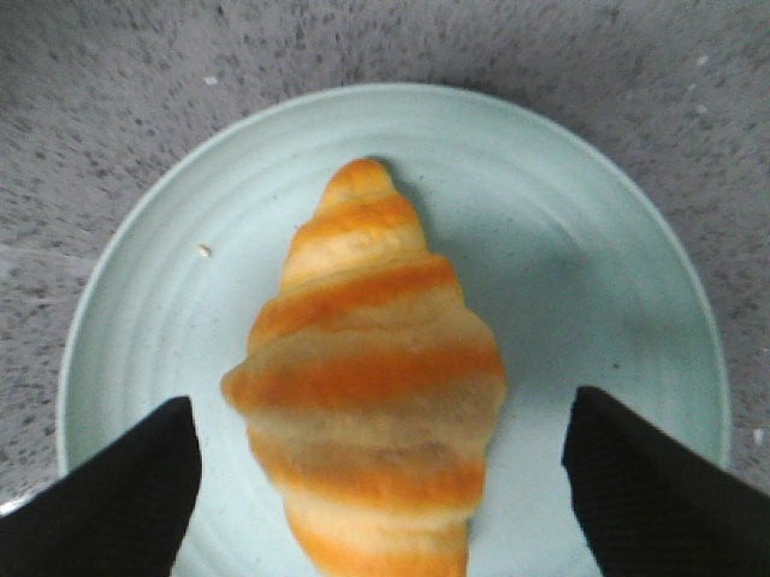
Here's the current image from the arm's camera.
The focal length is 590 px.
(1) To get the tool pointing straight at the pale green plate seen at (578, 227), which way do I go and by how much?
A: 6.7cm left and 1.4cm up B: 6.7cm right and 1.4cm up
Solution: B: 6.7cm right and 1.4cm up
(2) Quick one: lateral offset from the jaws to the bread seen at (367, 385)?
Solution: 0.6cm left
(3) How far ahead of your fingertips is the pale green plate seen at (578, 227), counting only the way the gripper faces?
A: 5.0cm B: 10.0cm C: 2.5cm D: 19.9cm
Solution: B: 10.0cm
